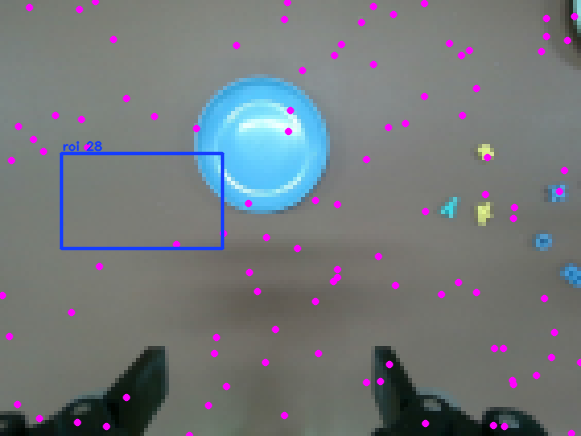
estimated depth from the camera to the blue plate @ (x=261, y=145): 54 centimetres
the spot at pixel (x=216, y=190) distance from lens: 53 centimetres
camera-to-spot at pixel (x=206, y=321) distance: 59 centimetres
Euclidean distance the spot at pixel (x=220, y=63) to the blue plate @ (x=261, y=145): 14 centimetres
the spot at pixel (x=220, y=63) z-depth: 52 centimetres
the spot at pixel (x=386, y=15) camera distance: 51 centimetres
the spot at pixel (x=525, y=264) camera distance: 57 centimetres
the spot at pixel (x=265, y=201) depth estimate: 54 centimetres
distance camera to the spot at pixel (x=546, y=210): 56 centimetres
